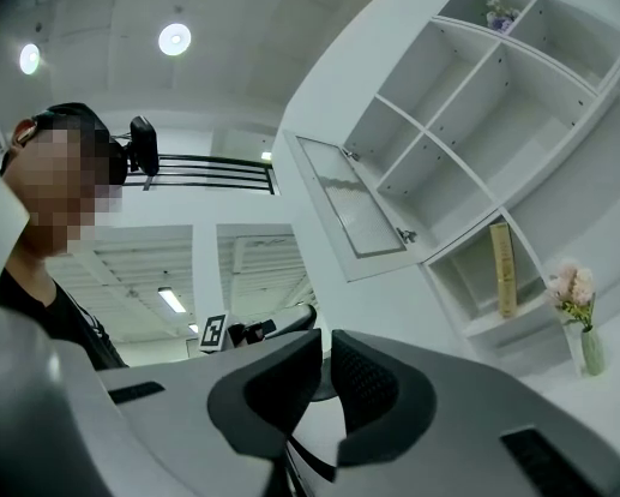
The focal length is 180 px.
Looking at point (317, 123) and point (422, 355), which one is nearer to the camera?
point (422, 355)

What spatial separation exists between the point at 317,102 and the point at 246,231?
1.477 meters

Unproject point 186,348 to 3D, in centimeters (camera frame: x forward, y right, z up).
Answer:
(530.3, -433.7, -350.5)

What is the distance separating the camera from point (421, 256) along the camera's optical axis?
0.532 m

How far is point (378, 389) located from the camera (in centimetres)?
6.4

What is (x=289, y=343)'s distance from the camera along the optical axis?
9.0 centimetres

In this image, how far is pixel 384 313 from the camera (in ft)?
3.203

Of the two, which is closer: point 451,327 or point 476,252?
point 451,327

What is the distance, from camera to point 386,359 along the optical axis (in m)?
0.068

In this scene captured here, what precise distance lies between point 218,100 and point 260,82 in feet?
3.158

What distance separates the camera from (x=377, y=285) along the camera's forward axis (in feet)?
3.335

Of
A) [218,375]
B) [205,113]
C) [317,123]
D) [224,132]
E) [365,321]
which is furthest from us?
[224,132]

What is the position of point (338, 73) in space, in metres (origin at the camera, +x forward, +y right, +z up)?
(1.127, 0.214, 1.463)

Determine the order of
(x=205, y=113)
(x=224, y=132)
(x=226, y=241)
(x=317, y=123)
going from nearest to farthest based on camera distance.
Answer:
(x=317, y=123) < (x=226, y=241) < (x=205, y=113) < (x=224, y=132)

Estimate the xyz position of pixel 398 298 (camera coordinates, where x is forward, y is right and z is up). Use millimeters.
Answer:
(887, 471, -272)

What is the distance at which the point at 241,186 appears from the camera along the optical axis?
2.236 metres

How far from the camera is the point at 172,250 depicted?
2.102m

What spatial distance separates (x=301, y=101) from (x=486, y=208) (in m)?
2.106

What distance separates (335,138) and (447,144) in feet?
3.097

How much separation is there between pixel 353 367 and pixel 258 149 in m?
4.457

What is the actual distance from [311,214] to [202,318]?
4.054 feet

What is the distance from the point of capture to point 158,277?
2.454 metres

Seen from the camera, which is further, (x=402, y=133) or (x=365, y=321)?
(x=365, y=321)
